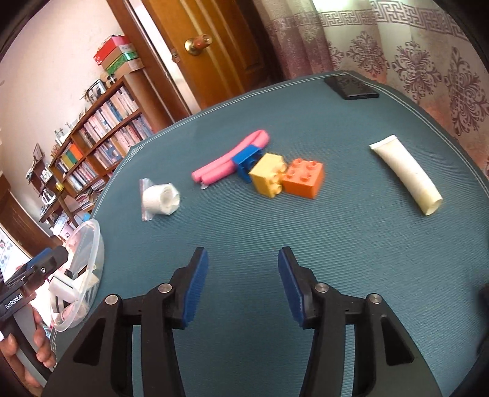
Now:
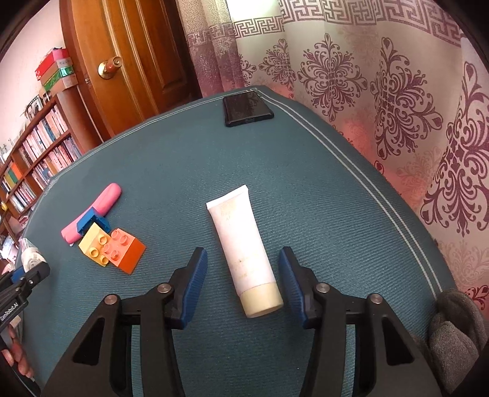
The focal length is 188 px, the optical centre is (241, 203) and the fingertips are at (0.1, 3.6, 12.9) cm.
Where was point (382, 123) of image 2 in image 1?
[456, 108]
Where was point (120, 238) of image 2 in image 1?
[306, 165]
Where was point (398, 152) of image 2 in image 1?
[468, 130]
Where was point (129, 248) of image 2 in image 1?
[319, 173]
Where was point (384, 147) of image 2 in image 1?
[458, 126]
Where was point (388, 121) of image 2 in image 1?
[460, 107]
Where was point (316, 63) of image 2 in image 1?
[407, 57]
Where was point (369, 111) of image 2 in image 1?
[444, 99]
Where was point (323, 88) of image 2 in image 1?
[413, 78]
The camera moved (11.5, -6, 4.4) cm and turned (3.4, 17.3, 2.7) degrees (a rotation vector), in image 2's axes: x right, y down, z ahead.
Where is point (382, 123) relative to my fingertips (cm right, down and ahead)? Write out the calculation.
Same point in image 1: (456, 108)
Lens distortion: too large to triangulate
Depth ≈ 15.8 cm
Right of the camera ≈ 16.4 cm
Down from the camera ≈ -9.3 cm
From the fingertips = (right, down, depth) − fingertips = (16.4, -9.3, 15.8) − (0.1, 3.6, 12.9) = (16.3, -12.9, 2.9) cm
If I closed now, would that point be between the fingertips? no
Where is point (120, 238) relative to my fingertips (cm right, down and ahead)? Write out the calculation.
Same point in image 1: (306, 165)
Lens distortion: too large to triangulate
Depth ≈ 13.9 cm
Right of the camera ≈ -10.7 cm
Down from the camera ≈ 3.1 cm
From the fingertips = (right, down, depth) − fingertips = (-10.7, 3.1, 13.9) − (0.1, 3.6, 12.9) = (-10.8, -0.5, 1.0) cm
If I closed now, would that point be between the fingertips? no
